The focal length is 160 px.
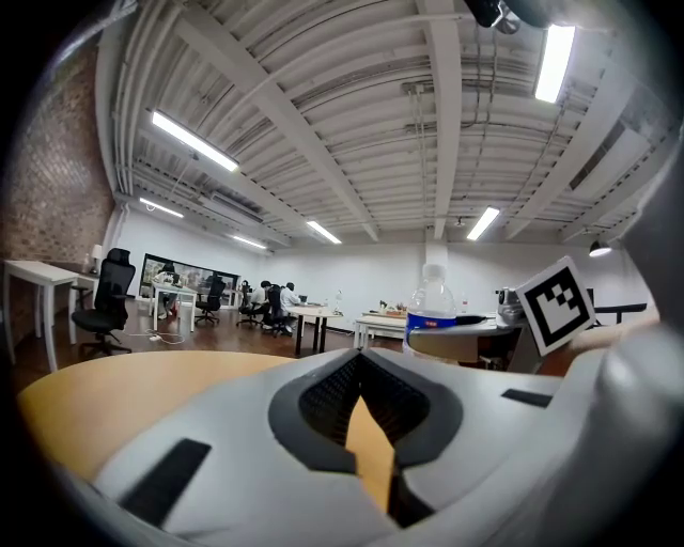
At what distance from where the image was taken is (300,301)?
3.284 meters

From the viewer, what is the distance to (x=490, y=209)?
173.6cm

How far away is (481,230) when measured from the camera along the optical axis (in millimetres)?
2290

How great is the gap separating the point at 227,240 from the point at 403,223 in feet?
15.452

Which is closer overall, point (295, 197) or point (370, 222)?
point (295, 197)

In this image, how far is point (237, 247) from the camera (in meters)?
4.181

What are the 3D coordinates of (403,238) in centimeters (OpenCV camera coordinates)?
(131.5, -75.6, 379.7)

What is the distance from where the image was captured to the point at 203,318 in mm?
2523

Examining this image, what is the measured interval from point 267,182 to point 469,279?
14.792ft

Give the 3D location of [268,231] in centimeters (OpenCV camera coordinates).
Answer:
(-224.7, -106.7, 413.6)

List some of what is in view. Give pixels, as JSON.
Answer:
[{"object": "bottle", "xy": [433, 305]}]

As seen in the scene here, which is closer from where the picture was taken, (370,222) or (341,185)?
(341,185)

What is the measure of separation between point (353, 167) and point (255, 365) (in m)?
2.416

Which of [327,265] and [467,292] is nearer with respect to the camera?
[467,292]

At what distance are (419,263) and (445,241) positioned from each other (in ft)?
2.577

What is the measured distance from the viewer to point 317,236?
4067 millimetres

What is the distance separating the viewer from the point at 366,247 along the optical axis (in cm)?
403.8

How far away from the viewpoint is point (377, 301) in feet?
12.091
